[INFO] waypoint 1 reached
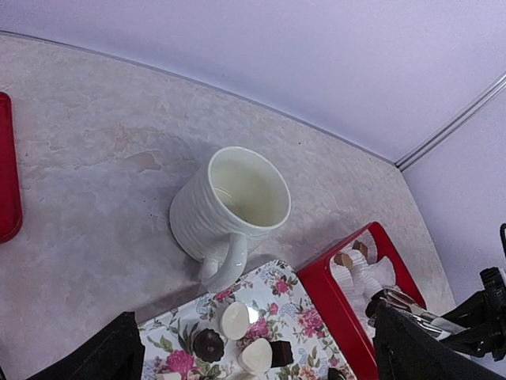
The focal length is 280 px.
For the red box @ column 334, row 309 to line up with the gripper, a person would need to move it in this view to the left.
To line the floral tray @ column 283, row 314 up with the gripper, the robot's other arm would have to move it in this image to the left.
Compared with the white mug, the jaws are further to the right in the image.
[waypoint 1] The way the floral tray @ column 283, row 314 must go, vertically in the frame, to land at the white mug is up.
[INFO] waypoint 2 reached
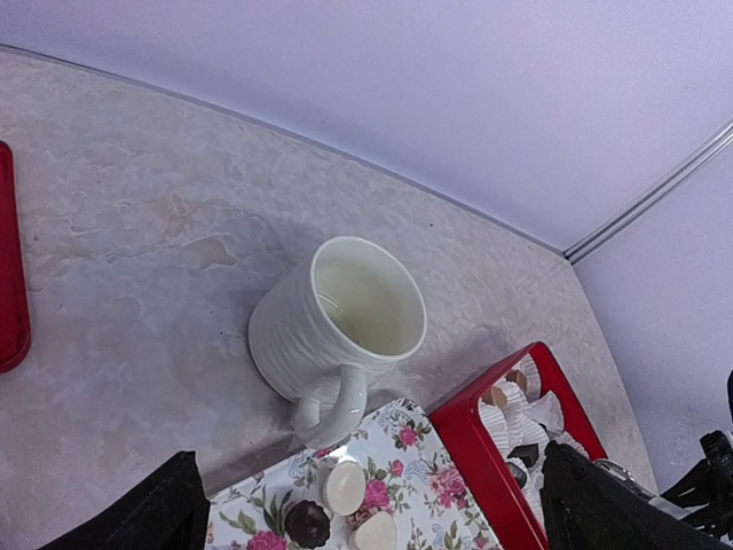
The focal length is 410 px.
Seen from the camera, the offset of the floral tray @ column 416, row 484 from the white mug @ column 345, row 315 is 5 centimeters to the right, 13 centimeters down and 2 centimeters back.
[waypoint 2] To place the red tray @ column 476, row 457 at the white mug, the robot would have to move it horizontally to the left in the image.
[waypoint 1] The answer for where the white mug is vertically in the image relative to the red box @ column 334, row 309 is up.
